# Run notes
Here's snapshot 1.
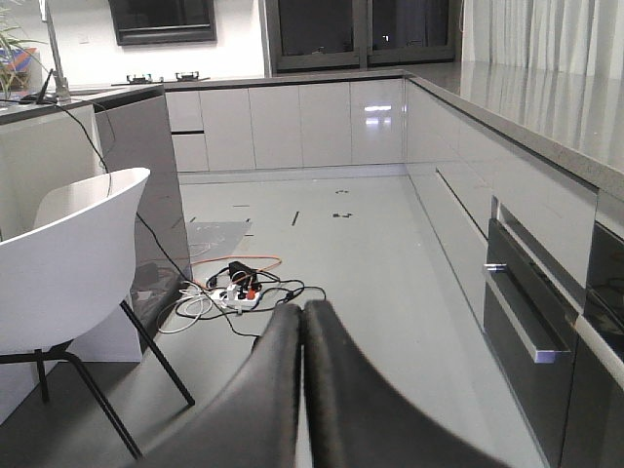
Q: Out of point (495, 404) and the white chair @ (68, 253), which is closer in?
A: the white chair @ (68, 253)
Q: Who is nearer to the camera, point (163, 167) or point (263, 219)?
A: point (163, 167)
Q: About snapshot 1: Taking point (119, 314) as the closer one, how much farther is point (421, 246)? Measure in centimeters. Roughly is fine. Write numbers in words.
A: forty-four centimetres
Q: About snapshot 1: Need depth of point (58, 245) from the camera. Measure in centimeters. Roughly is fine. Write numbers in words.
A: ninety-four centimetres
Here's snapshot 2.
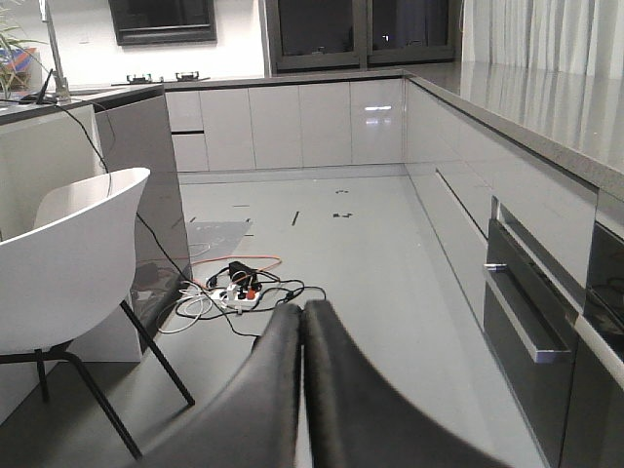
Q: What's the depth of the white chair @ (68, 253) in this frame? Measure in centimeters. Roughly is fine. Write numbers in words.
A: ninety-seven centimetres
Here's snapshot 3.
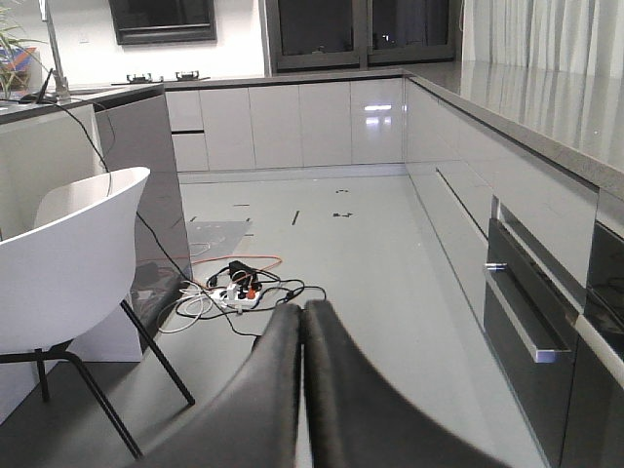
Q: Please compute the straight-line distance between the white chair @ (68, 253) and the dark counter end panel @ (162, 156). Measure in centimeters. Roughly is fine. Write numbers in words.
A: one hundred thirteen centimetres
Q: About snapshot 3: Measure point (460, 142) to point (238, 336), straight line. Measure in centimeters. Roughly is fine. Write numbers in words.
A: one hundred nine centimetres
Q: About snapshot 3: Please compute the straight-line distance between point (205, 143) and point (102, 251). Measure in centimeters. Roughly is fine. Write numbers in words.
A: three hundred eleven centimetres
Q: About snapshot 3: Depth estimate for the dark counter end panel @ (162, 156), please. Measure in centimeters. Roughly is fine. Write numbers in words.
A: two hundred five centimetres
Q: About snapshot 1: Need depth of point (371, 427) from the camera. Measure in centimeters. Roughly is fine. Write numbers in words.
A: seven centimetres
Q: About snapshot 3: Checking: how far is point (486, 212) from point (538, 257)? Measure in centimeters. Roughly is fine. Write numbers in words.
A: thirty-seven centimetres
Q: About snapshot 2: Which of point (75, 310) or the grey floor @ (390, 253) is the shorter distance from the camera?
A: point (75, 310)
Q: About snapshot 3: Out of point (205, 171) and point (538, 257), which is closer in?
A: point (538, 257)
